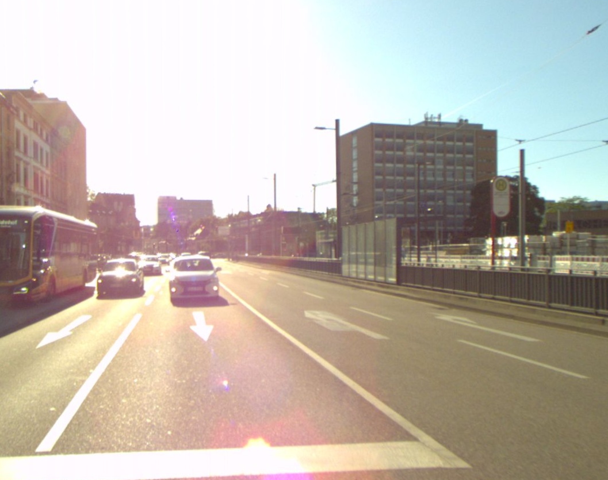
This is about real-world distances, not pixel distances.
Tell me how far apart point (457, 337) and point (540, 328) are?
7.79 feet

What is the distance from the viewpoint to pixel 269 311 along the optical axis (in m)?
16.0

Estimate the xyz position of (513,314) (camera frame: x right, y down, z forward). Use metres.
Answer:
(4.98, 1.91, 14.71)

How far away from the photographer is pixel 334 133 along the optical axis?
3059 centimetres

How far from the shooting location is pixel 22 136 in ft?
155

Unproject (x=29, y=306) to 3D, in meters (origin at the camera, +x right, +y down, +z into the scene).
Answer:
(-9.05, 2.17, 15.57)

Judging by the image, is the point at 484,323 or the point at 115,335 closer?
the point at 115,335

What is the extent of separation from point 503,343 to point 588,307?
95.4 inches

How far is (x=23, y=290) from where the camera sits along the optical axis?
14125mm

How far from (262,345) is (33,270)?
8.89 meters

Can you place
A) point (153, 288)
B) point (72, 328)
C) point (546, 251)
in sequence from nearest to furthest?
point (72, 328), point (153, 288), point (546, 251)

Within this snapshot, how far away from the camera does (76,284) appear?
2058cm

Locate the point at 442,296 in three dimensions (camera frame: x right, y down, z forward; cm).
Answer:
(420, 188, 1860)

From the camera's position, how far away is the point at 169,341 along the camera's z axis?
31.7 feet

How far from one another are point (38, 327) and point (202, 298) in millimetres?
6700

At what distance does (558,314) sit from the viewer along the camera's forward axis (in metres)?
13.4

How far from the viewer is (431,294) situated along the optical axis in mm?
19012

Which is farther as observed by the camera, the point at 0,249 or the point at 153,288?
the point at 153,288

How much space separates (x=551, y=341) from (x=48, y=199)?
57.0 m

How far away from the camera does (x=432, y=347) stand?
10.7 m

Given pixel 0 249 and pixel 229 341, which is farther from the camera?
pixel 0 249

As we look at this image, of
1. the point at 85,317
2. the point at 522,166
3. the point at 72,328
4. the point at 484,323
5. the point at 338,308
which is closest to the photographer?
the point at 72,328

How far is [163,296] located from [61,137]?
177 ft
